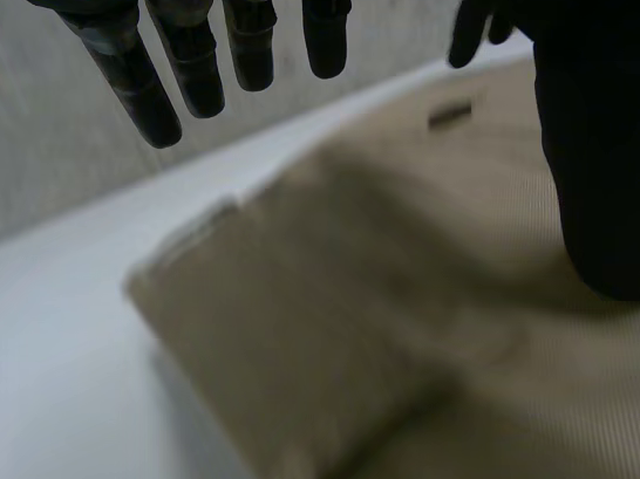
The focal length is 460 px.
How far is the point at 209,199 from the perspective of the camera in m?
0.512

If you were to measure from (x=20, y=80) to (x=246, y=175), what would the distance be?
0.813 ft

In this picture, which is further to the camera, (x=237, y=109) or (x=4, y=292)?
(x=237, y=109)

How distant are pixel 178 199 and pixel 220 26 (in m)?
0.227

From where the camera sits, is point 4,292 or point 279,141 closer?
point 4,292

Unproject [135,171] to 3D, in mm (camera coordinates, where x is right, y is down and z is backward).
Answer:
(-222, -82, -566)

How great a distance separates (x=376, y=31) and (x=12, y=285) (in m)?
0.570

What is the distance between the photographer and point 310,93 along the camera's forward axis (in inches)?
25.83

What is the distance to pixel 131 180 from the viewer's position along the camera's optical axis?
1.859ft

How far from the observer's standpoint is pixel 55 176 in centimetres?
52.6

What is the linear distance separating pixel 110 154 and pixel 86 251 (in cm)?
13.6

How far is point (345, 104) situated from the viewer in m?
0.660

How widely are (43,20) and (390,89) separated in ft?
1.425

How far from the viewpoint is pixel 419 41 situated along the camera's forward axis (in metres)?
0.727

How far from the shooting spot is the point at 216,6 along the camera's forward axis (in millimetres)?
567

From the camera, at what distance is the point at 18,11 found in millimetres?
476

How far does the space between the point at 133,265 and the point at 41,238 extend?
141 millimetres

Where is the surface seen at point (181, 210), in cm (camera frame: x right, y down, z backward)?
(-14.9, -3.1, -50.3)

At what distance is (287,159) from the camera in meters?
0.555

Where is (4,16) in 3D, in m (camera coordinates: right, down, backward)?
(-0.313, -0.221, -0.473)
